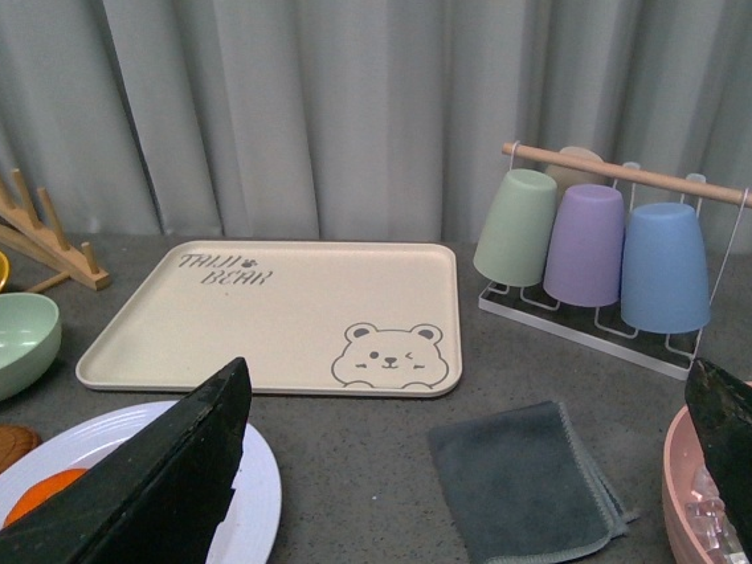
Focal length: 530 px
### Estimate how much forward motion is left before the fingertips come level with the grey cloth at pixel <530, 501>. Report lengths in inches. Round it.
Around 7 in to go.

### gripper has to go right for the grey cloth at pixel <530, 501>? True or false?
True

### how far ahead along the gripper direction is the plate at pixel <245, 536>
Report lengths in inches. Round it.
About 5 in along the axis.

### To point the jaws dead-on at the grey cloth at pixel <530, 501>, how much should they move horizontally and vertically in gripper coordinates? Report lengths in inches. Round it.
Move the gripper 3 in right and 11 in down.

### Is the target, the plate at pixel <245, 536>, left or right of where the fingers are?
Left, judging by the image.

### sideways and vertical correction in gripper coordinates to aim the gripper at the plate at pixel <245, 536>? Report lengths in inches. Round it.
Aligning the claw with the plate at pixel <245, 536> in the gripper's frame takes 5 in left and 11 in down.

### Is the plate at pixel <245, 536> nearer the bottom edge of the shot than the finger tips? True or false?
True.

